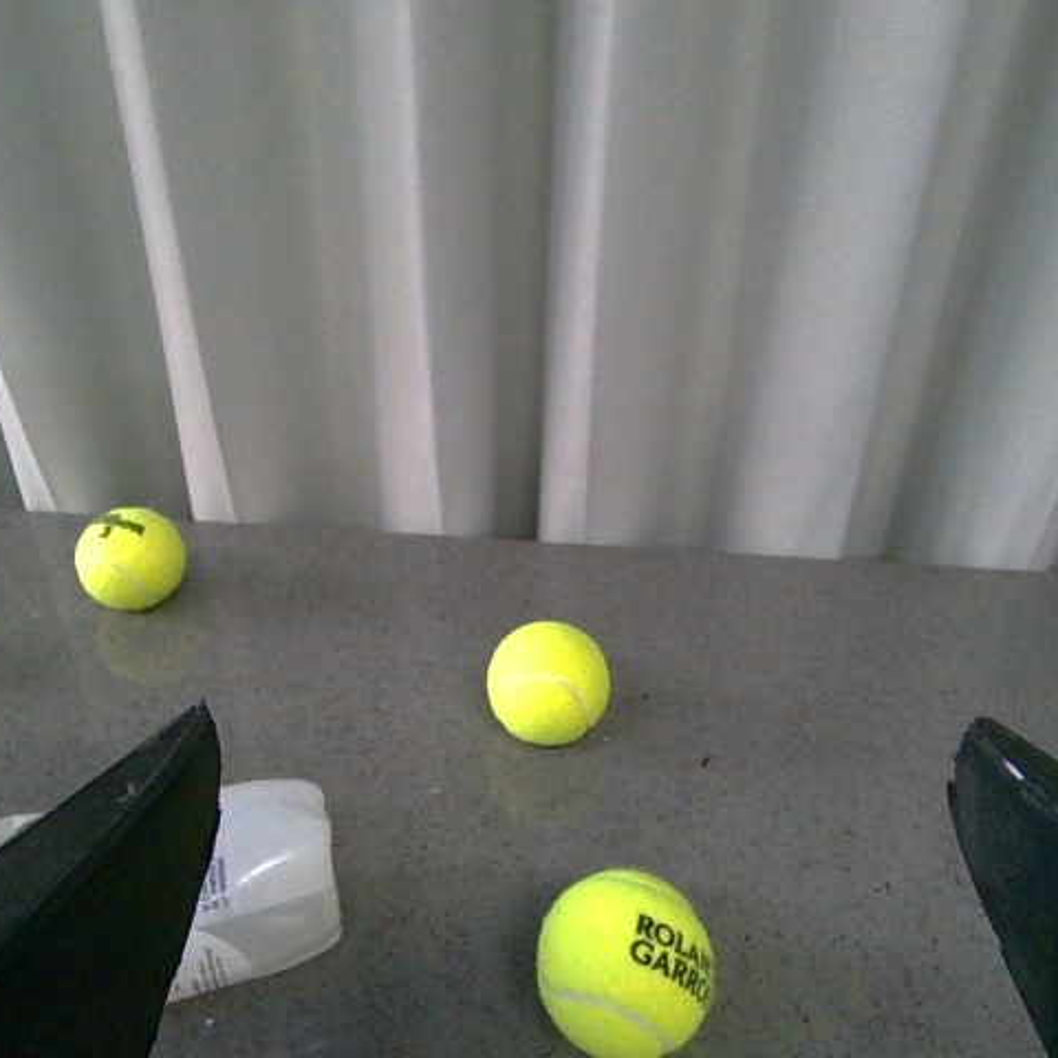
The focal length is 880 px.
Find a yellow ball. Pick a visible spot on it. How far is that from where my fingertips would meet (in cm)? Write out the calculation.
Where the fingertips would meet: at (568, 737), depth ≈ 10.0 cm
Yellow ball: at (622, 946), depth ≈ 30.5 cm
Forward = object depth - fingertip depth = 30.5 - 10.0 = 20.5 cm
Right of the fingertips ≈ 3.5 cm
Down from the fingertips ≈ 11.9 cm
Distance = √(forward² + right² + down²) = √(20.5² + 3.5² + 11.9²) = 24.0 cm
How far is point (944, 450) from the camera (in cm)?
66.8
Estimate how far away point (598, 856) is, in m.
0.421
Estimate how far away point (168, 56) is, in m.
0.512
